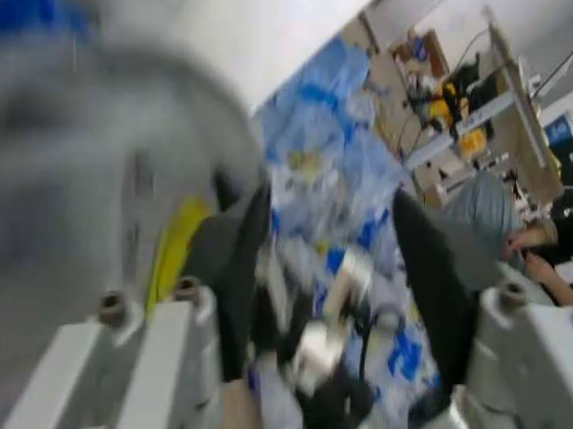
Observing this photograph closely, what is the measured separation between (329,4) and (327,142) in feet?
1.12

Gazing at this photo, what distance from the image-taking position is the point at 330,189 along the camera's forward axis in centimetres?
100.3

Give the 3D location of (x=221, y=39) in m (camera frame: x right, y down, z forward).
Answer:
(-0.107, -0.218, 0.596)

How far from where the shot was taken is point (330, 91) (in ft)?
3.08

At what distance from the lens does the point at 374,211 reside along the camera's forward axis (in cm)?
107.8

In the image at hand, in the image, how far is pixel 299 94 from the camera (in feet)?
3.15

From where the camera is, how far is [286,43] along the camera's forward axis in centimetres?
66.4

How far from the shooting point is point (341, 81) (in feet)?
3.34

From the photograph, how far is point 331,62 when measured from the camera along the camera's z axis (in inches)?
37.90

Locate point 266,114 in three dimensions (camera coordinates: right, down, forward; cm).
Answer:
(-5.4, -20.5, 97.7)

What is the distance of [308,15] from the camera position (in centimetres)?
62.8

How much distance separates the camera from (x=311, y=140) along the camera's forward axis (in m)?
0.96

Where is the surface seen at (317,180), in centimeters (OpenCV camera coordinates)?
(8.2, -6.9, 95.7)
